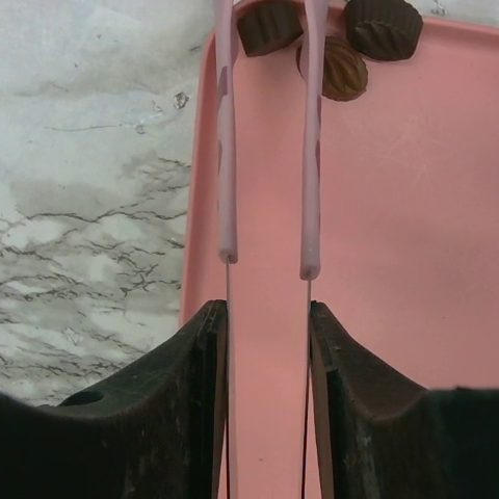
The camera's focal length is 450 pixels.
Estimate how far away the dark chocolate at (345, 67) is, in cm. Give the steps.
Real span ~ 2.5 cm
Edge pixels: (345, 42), (345, 100)
Span in pixels = 100 - 42 = 58 px
Distance = focal length * real span / span in pixels = 450 * 2.5 / 58 = 19.4 cm
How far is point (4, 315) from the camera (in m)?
0.252
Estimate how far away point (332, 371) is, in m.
0.086
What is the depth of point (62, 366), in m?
0.262
